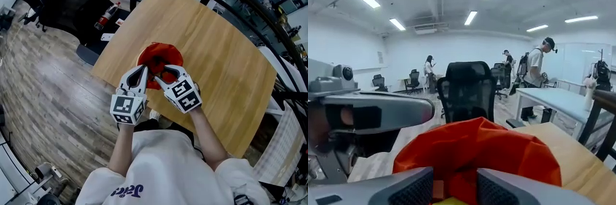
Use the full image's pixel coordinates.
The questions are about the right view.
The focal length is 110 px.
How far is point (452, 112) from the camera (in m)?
0.948
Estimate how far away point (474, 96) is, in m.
0.908
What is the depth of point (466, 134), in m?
0.178
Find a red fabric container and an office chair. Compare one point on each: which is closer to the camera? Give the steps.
Red fabric container: at (515, 152), depth: about 13.1 cm
Office chair: at (468, 90), depth: about 88.5 cm
Compare the depths: 13.1 < 88.5
Answer: red fabric container
